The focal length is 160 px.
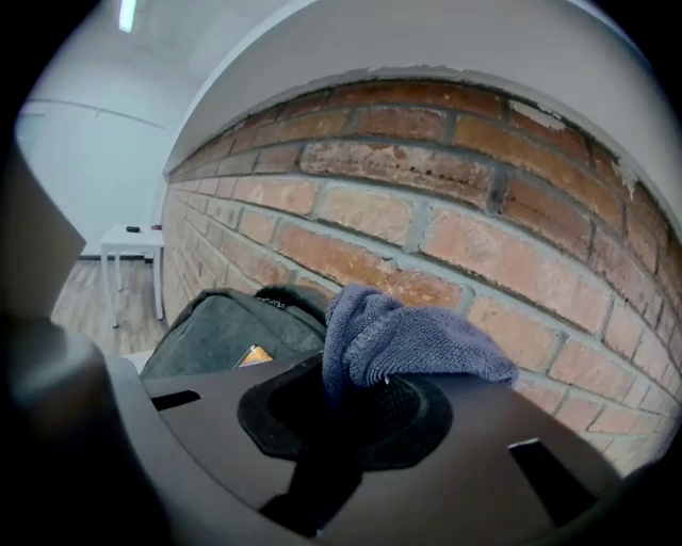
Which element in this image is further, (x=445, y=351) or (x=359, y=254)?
(x=359, y=254)

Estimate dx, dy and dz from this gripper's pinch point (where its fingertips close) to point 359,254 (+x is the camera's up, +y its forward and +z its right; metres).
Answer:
(0.070, 0.055, 0.020)

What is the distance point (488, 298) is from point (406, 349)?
0.10 meters

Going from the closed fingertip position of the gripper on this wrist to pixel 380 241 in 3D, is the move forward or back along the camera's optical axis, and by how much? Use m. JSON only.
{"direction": "forward", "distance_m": 0.046}

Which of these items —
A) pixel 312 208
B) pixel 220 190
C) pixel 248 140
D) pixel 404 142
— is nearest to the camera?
pixel 404 142

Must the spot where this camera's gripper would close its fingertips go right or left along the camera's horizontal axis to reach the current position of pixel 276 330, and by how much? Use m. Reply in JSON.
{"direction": "left", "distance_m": 0.057}

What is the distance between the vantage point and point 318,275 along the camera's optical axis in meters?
0.18

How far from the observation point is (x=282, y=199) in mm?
212

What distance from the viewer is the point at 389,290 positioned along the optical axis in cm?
14.9

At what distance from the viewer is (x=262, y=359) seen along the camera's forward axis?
0.12 meters

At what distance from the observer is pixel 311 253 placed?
0.19 m

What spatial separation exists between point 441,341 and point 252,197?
0.33 metres

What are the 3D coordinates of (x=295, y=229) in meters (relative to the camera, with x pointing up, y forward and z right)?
(0.053, 0.200, -0.067)

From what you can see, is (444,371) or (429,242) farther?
(429,242)

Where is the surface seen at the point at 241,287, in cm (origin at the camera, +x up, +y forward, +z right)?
(-2.9, 26.0, -19.1)

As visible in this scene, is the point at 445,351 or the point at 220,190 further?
the point at 220,190

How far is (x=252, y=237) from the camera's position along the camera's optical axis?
0.24m

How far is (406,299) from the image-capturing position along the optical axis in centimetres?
14.3

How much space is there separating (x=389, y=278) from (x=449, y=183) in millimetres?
105

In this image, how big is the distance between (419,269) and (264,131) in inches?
14.80

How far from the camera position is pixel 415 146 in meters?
0.13

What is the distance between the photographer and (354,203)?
0.16m

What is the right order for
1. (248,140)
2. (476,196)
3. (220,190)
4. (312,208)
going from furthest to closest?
(220,190)
(248,140)
(312,208)
(476,196)

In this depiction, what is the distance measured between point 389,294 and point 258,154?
1.111 ft

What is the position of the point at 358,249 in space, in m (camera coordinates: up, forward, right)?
(0.022, 0.162, 0.012)

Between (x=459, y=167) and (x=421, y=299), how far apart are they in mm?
127

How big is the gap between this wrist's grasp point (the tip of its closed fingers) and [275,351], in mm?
59
